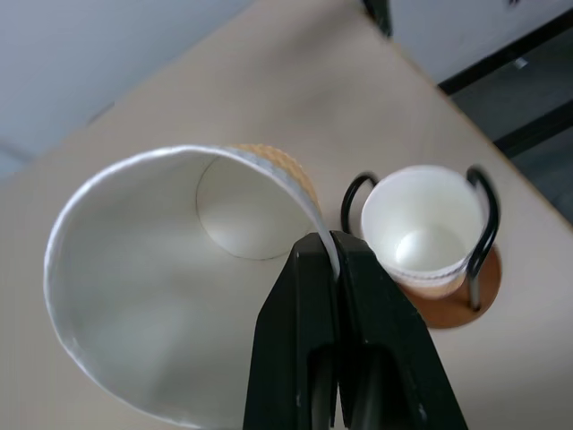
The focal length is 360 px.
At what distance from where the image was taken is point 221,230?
0.516 feet

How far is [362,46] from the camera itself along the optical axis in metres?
0.453

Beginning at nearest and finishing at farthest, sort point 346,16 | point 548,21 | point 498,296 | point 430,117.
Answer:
1. point 498,296
2. point 430,117
3. point 346,16
4. point 548,21

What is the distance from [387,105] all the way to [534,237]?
0.674 feet

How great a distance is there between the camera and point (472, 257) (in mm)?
237

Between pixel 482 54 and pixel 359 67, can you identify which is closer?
pixel 359 67

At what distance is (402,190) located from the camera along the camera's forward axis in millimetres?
260

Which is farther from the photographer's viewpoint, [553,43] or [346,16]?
[553,43]

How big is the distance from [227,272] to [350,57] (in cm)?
39.5

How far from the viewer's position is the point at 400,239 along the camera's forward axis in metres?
0.306

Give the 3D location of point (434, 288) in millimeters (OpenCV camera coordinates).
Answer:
(109, 53, 261)

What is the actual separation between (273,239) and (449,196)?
6.36 inches

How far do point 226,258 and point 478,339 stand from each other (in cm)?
23.0

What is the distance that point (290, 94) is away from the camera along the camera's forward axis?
47.2 centimetres

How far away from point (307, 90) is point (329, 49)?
0.229 feet

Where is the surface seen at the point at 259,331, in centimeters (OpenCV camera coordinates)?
(-0.5, 2.0, 6.3)

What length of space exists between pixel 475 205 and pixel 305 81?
1.005ft

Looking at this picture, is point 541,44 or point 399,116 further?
point 541,44

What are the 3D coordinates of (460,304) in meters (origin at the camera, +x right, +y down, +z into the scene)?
(0.142, 0.071, 0.287)

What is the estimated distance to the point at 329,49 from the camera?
47.5cm

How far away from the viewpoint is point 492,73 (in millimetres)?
1018

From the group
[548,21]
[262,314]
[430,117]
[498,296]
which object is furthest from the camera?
[548,21]

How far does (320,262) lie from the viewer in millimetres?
73
